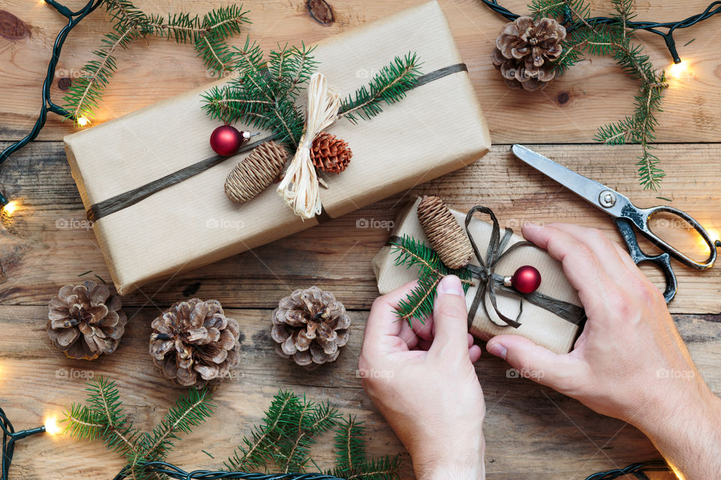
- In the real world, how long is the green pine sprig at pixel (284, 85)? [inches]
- Roughly 6.7 inches.
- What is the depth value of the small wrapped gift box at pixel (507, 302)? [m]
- Roughly 0.577 metres.
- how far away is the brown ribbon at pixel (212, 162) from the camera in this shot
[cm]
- Roughly 56.8 centimetres.
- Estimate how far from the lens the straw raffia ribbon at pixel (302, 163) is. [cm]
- Roughly 53.6 centimetres.
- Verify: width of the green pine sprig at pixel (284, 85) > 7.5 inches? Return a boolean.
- False
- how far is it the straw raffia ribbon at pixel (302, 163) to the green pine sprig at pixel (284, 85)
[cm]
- Roughly 7.0 centimetres.
